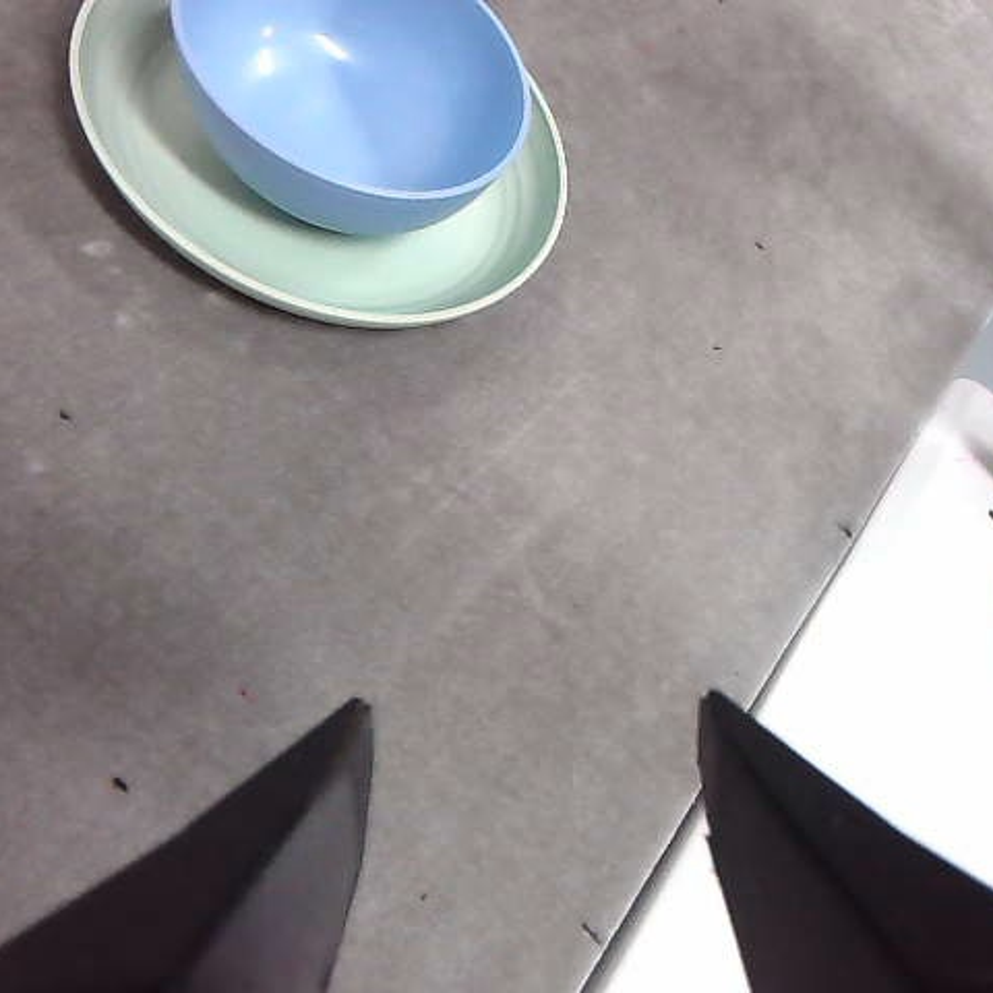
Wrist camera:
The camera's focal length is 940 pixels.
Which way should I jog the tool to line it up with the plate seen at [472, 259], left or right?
Left.

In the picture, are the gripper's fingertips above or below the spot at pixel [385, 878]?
Above.

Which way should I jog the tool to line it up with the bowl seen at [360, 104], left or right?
Left.

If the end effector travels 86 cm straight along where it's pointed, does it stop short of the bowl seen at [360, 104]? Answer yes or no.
No.

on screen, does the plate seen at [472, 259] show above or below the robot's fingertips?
Above.

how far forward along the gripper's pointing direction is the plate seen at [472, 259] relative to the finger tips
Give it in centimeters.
31 cm.

